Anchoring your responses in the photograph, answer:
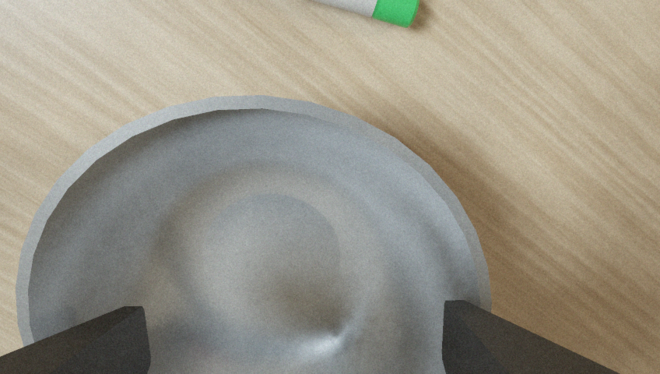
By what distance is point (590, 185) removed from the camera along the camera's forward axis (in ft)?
0.545

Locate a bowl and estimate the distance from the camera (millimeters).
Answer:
(255, 242), 164 millimeters

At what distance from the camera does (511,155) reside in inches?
6.36

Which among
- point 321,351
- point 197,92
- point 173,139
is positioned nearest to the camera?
point 173,139

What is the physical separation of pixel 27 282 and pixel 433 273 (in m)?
0.111

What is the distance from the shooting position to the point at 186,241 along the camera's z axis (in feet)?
0.531

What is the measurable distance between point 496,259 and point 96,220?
0.133 metres

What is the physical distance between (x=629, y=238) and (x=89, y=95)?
7.52 inches

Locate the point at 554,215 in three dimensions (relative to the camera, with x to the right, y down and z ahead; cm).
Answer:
(7.9, 1.0, 16.9)

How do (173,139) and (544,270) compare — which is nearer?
(173,139)

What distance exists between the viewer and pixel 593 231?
171mm

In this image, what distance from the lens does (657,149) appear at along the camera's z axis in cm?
16.3

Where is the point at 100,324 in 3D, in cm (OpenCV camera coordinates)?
(-5.2, 3.1, 10.8)

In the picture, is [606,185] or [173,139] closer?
[173,139]

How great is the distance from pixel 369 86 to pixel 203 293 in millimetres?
91

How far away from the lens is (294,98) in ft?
0.502

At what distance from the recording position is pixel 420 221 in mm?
142

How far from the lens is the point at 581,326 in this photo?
0.604 feet
